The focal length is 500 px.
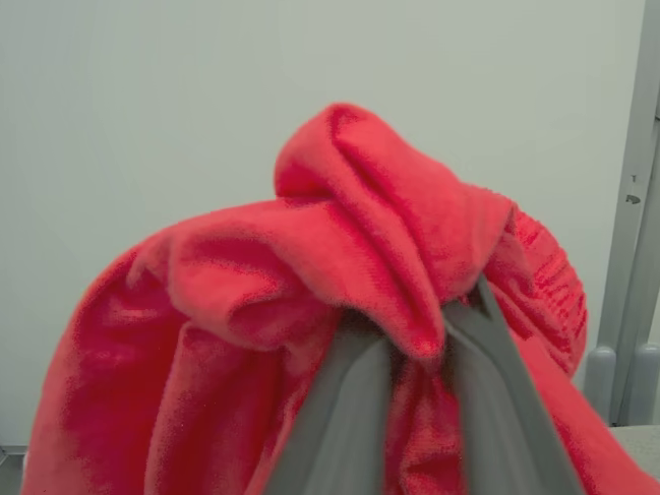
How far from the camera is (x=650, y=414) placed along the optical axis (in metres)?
0.70

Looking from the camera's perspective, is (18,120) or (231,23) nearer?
(231,23)

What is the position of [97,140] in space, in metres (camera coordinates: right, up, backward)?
(-0.271, 0.127, -0.622)

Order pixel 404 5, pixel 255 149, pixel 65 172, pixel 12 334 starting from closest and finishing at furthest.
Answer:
pixel 404 5
pixel 255 149
pixel 65 172
pixel 12 334

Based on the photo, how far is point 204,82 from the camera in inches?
22.39

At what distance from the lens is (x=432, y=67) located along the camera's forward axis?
0.52 metres

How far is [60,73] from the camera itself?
58.8 cm

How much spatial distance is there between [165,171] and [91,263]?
0.18 metres

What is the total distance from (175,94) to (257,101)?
92 mm

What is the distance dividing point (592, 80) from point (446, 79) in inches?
6.34

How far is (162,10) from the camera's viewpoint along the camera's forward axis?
0.54m

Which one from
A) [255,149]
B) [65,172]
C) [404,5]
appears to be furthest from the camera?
[65,172]

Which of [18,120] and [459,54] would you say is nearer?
[459,54]

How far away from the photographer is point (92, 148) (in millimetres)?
627

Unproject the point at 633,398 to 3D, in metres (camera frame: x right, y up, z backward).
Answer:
(0.450, -0.228, -0.692)

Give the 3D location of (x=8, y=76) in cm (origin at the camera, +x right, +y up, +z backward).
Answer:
(-35.9, 19.4, -59.8)

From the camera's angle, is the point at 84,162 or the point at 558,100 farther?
the point at 84,162

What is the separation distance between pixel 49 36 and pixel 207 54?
17.3 centimetres

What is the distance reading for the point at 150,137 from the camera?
24.00 inches

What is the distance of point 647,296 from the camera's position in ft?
2.03

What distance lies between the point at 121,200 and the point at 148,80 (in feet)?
0.52

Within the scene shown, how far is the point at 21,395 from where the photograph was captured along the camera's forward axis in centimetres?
84.6
